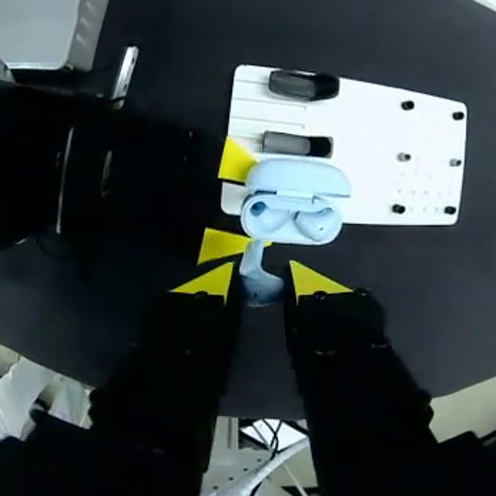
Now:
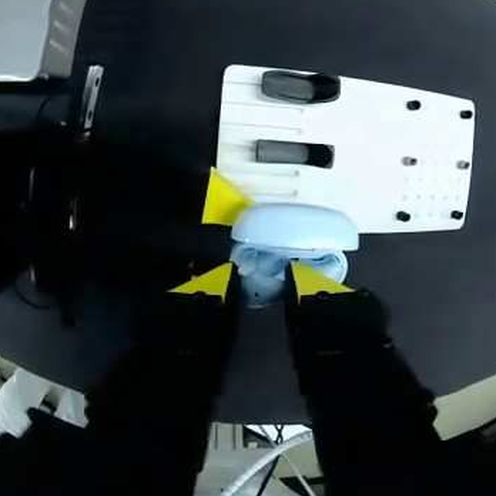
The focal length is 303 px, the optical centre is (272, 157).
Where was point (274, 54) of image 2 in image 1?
[280, 56]
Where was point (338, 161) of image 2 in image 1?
[336, 152]
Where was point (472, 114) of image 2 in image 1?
[464, 116]
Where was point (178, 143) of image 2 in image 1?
[191, 134]
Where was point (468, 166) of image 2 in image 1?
[460, 164]
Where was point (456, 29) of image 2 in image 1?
[450, 37]
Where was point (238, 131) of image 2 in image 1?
[247, 125]
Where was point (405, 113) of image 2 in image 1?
[400, 112]
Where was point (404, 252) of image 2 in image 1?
[399, 247]
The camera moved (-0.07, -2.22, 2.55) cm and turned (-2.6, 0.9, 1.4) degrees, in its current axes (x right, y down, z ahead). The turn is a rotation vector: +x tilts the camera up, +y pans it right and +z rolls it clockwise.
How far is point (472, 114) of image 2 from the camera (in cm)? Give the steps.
In image 1: (464, 116)
Lens distortion: too large to triangulate
Depth by eye: about 30.4 cm
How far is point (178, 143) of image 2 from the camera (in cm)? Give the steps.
In image 1: (191, 134)
Lens distortion: small
With the camera's turn undone = (191, 134) rotated by (2.6, -0.9, -1.4) degrees = (185, 122)
Disparity in y = 122 - 143 = -21 px
Pixels from centre = 122 - 157 = -35 px
Depth = (focal length * move down - pixels from centre * move ahead) / disparity = (303 * (-2.22) - (-35) * 2.55) / (-21) = (-672.66 - (-89.25)) / (-21) = -583.41 / (-21) = 27.8 cm
